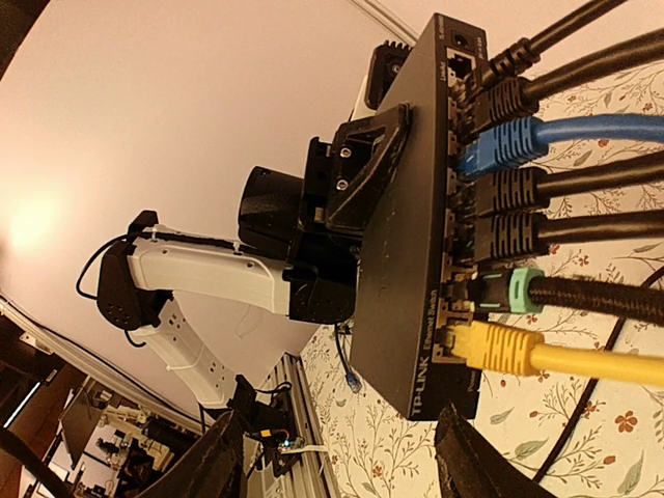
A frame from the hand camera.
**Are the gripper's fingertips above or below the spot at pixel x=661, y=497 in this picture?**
above

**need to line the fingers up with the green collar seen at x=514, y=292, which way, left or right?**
right

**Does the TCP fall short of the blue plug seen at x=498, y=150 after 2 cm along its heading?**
yes

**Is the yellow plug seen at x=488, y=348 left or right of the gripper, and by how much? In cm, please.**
3.9 cm to the right

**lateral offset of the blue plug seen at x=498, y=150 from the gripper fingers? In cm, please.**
4.6 cm to the right

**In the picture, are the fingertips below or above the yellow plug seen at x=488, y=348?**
below

